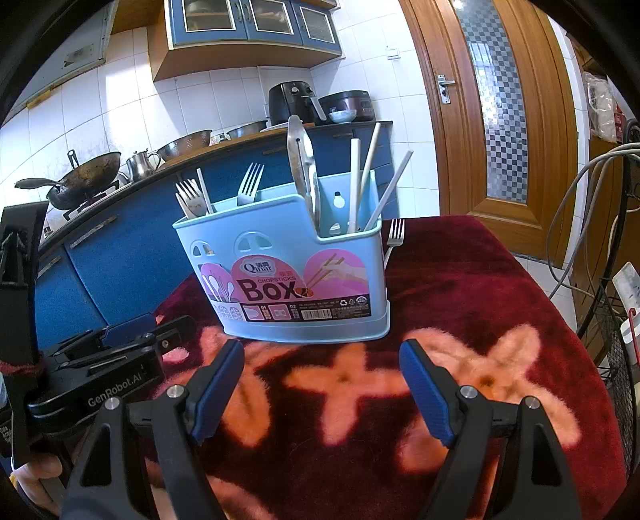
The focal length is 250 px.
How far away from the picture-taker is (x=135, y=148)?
75.0cm

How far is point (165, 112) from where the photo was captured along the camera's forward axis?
0.795 m

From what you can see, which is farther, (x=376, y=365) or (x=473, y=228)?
(x=473, y=228)

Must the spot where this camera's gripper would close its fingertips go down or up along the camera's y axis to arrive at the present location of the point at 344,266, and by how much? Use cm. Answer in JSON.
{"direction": "up", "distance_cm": 4.5}

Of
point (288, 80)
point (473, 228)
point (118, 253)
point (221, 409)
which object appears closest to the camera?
point (221, 409)

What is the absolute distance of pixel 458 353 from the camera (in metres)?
0.179

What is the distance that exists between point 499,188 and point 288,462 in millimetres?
1523

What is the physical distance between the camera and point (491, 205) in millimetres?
1131

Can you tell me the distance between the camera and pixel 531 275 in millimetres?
976

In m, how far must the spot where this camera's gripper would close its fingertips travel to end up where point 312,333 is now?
0.103

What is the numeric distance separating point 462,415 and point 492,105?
4.863 feet

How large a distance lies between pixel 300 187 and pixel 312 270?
0.078 meters

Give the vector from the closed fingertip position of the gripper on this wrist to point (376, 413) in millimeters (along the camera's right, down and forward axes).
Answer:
(38, 59, 23)

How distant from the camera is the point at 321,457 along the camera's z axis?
0.426 feet

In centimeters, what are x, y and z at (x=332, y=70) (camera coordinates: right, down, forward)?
(7.7, -142.6, 123.7)

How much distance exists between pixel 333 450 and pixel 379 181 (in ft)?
4.642

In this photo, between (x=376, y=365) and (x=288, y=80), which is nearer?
(x=376, y=365)

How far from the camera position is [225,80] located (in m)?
0.947

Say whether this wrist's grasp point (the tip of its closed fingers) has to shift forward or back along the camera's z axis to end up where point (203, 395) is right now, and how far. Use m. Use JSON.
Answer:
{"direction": "back", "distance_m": 0.056}

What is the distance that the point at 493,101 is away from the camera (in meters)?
0.786

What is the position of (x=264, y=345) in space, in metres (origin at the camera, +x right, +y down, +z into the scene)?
(-0.058, 0.069, 0.241)

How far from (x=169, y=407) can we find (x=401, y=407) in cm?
14.8

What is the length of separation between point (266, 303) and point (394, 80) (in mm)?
1551

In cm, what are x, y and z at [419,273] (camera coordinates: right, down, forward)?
(12.5, -0.6, 29.6)

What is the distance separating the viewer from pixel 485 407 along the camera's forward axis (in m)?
0.062

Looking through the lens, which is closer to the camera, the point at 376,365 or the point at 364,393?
the point at 364,393

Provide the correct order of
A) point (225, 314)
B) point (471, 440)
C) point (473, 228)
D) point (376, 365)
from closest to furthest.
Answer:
1. point (471, 440)
2. point (376, 365)
3. point (225, 314)
4. point (473, 228)
